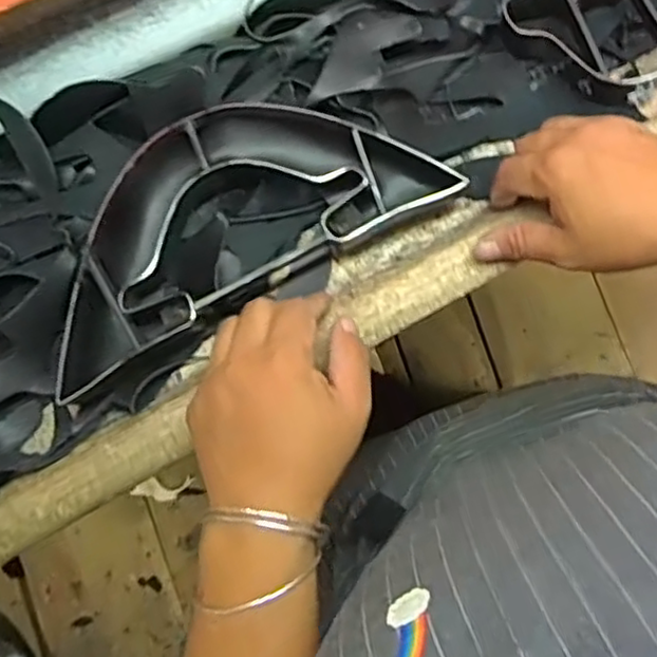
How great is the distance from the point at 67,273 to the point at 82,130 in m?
0.096

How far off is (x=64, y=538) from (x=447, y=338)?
0.737 meters

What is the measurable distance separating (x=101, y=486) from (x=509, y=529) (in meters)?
0.257

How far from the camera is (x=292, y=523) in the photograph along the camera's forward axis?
1.197 feet

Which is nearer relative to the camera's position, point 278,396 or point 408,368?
point 278,396

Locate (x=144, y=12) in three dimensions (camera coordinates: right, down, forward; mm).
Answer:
(-117, -203, 459)

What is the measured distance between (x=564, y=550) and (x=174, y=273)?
312 millimetres

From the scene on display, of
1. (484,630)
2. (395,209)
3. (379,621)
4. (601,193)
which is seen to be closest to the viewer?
(484,630)

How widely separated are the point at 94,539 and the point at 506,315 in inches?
31.88

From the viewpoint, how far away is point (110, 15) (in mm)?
461

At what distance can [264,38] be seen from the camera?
452 millimetres

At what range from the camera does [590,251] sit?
361mm

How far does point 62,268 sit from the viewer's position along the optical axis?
0.449 metres

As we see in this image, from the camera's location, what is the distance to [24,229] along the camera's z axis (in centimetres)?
49.1

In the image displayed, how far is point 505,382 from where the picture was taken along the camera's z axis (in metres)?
1.305

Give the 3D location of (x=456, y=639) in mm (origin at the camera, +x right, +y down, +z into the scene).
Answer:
(41, 97, 233)

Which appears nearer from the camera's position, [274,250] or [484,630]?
[484,630]

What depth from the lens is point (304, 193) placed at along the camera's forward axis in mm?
460

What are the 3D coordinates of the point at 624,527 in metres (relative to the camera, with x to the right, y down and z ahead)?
(0.096, 0.064, 0.229)

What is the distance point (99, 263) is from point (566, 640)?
0.340m

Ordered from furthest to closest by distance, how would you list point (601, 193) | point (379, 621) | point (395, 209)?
1. point (395, 209)
2. point (601, 193)
3. point (379, 621)

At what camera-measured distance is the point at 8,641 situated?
53.08 inches

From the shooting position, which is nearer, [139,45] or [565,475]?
[565,475]
